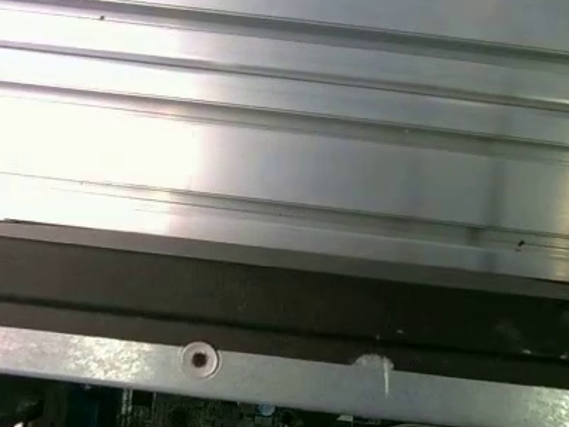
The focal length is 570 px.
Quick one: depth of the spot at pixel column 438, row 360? ~0.072 m.
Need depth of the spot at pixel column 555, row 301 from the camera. ~0.069 m.
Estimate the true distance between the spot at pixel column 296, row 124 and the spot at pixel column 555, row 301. ~0.189 m.
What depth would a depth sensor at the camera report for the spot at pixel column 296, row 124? ~0.249 m.
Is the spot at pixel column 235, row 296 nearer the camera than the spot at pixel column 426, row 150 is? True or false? True.
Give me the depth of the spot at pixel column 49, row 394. ~0.206 m.
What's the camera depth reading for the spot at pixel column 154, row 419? ~0.230 m.
